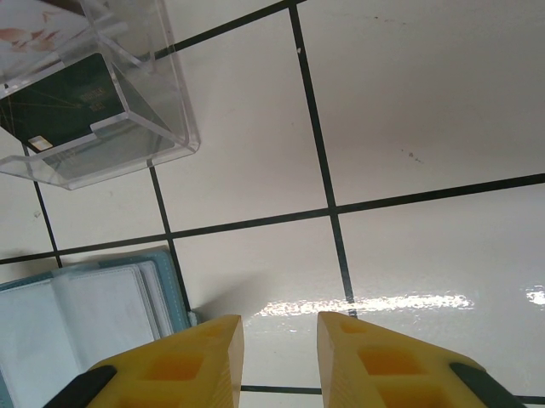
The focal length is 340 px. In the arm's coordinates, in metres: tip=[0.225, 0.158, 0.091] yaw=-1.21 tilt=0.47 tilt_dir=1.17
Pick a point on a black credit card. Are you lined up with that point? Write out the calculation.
Black credit card: at (64, 102)
Where the gripper would land: (334, 252)
Error right in the picture: about -0.125 m
Error up in the picture: about 0.077 m
Picture right, in the arm's axes = (cos(yaw), sin(yaw)) = (cos(-1.21), sin(-1.21)) = (0.353, -0.936)
Picture up, in the arm's axes = (-sin(yaw), cos(yaw)) = (0.936, 0.353)
Move = error right * picture right + error up * picture up = -0.125 * (0.353, -0.936) + 0.077 * (0.936, 0.353) = (0.028, 0.144) m
New position = tip + move = (0.225, 0.158) + (0.028, 0.144) = (0.253, 0.302) m
Length of the move = sqrt(0.028^2 + 0.144^2) = 0.147 m
Lined up (within 0.02 m)? 0.147 >= 0.02, so no
